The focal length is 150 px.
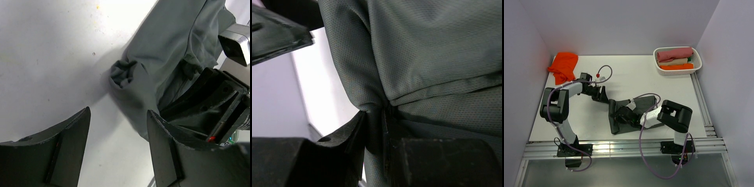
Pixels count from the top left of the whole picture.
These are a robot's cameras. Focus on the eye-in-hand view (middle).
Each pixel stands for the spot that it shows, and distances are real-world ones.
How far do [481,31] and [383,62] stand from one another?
0.07m

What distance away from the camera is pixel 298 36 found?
0.386 feet

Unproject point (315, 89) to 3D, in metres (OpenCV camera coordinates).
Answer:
(-0.158, -0.008, 0.375)

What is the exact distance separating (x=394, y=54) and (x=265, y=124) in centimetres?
57.4

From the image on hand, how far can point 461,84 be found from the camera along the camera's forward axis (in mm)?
88

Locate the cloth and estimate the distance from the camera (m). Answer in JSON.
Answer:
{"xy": [427, 58], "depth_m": 0.099}

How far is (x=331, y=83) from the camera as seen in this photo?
0.909 feet

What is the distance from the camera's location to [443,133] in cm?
9.9

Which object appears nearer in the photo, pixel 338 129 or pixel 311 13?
pixel 338 129

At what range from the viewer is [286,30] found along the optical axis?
115 millimetres

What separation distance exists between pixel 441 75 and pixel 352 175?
0.249 feet

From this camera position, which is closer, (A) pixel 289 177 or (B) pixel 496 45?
(A) pixel 289 177

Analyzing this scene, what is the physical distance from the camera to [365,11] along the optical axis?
121mm

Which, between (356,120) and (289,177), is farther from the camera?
(356,120)

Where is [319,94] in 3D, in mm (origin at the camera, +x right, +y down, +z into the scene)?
(-140, 3, 354)

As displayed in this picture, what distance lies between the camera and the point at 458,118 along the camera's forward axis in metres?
0.09

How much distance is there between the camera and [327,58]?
0.860 feet

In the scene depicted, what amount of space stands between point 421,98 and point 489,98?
43 mm
